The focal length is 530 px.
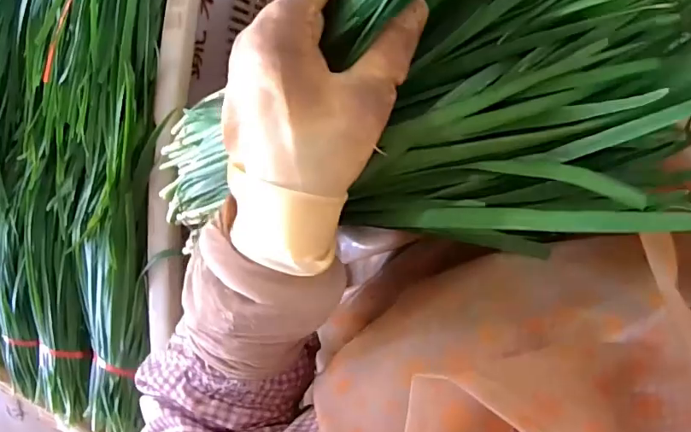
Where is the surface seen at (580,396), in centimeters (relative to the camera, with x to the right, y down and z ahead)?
(9.2, 7.8, 19.2)

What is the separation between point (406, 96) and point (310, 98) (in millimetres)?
59

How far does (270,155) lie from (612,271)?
0.19 meters

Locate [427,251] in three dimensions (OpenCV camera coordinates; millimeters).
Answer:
(52, 24, 336)

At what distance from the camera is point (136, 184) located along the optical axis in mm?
399

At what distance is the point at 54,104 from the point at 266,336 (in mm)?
310

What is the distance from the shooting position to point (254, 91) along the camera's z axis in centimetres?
22.0

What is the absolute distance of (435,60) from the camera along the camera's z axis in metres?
0.23

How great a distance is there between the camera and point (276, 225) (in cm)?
22.9

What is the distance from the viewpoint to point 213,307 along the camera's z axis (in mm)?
248

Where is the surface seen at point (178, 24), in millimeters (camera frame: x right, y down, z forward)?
(-134, -140, 372)

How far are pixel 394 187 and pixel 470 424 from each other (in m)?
0.12

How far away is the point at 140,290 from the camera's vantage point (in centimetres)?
42.7

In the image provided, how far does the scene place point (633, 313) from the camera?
0.25 meters

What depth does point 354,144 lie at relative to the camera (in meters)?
0.22

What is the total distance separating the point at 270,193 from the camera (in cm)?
22.9
